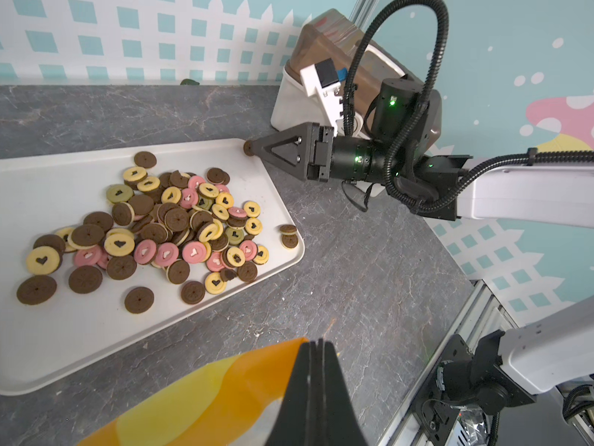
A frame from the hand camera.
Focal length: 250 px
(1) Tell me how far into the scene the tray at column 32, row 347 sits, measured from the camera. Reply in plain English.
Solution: Maybe 283 mm.
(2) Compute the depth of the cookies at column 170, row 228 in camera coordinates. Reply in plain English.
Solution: 358 mm, roughly.
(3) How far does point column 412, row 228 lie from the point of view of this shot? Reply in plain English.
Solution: I'd say 626 mm.
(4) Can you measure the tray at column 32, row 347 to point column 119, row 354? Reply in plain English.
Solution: About 77 mm apart.
